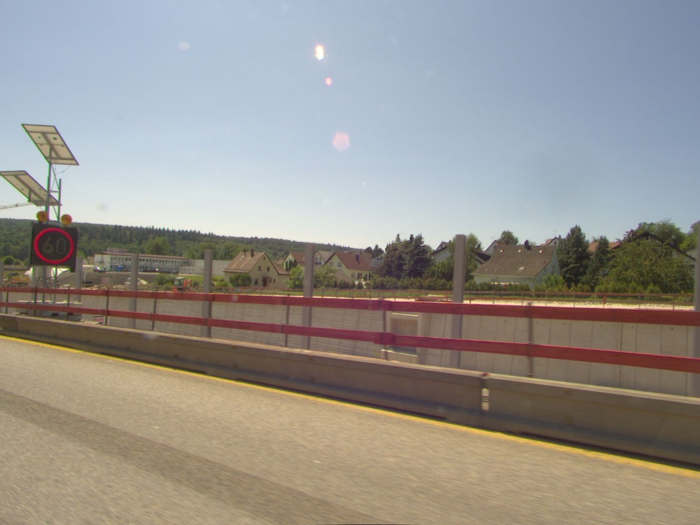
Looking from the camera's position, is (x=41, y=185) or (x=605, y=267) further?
(x=605, y=267)

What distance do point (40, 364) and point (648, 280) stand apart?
191ft

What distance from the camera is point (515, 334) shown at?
99.2 feet

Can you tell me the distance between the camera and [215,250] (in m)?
16.6

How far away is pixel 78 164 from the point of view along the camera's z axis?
1668 cm

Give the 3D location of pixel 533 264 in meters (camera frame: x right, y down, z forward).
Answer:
(27.70, 0.30, 63.32)

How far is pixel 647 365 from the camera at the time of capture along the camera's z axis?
1009 inches

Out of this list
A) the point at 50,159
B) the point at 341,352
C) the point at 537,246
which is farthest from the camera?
the point at 537,246

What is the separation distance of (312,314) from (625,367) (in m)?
22.8

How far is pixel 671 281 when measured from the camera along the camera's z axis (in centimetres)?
4861

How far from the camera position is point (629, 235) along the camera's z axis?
6233cm

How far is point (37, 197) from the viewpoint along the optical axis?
16.6m

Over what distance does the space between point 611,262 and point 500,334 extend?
33647mm

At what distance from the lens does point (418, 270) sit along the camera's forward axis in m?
78.4

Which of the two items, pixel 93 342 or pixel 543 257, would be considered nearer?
pixel 93 342

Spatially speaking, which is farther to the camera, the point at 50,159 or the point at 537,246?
the point at 537,246

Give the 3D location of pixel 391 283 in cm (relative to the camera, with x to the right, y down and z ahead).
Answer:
(612, 295, 6152)

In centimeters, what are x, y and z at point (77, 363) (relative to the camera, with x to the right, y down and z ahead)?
(-467, 168, 756)

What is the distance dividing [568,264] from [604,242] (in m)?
6.95

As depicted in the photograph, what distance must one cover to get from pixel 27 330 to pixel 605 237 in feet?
234

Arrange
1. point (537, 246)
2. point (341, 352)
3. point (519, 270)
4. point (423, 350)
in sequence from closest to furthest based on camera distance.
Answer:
point (423, 350) < point (341, 352) < point (519, 270) < point (537, 246)

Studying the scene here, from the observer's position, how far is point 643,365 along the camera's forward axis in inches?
1012

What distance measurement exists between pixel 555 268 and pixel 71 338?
6825 cm
